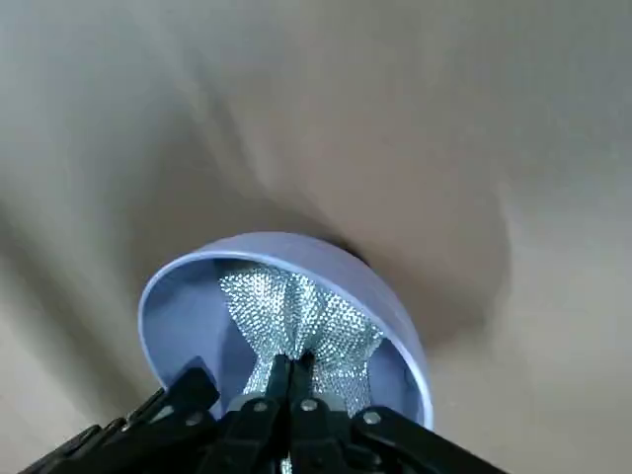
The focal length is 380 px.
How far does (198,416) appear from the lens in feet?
0.34

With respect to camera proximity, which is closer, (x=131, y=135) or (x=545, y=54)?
(x=545, y=54)

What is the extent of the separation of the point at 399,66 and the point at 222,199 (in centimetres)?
10.8

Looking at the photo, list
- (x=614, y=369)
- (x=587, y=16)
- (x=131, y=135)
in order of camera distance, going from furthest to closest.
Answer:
(x=131, y=135) > (x=614, y=369) > (x=587, y=16)

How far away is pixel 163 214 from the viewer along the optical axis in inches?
8.64

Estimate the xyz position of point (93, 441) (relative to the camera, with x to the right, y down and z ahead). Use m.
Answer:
(-0.119, 0.108, 0.202)

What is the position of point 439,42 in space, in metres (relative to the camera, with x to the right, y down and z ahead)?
(0.042, -0.068, 0.131)

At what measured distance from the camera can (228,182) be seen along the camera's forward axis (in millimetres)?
192

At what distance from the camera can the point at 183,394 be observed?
192 millimetres

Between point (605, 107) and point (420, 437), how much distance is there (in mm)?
120

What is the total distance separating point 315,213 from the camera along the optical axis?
184mm

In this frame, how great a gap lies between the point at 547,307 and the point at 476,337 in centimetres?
3.6

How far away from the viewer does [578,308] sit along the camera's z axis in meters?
0.16

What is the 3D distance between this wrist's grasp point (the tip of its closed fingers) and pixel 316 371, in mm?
8

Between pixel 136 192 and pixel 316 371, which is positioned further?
pixel 136 192

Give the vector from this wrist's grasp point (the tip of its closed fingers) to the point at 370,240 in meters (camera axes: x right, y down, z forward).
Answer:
(0.034, -0.054, 0.025)

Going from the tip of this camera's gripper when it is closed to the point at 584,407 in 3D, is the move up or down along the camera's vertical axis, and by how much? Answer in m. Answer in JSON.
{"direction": "down", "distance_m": 0.028}

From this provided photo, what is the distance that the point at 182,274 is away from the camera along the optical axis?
17.3 cm

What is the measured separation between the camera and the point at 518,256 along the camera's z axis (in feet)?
0.52

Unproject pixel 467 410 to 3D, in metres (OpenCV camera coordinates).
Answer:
(0.085, 0.097, 0.214)

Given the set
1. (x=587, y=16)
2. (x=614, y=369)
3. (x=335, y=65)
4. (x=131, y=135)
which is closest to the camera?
(x=587, y=16)

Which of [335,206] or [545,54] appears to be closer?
[545,54]

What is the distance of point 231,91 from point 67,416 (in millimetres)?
447

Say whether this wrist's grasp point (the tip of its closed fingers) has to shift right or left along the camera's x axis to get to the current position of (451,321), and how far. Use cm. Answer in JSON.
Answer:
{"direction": "right", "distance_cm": 7.5}

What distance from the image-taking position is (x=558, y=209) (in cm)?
14.5

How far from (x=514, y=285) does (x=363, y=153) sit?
8.8cm

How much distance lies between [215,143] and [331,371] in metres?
0.12
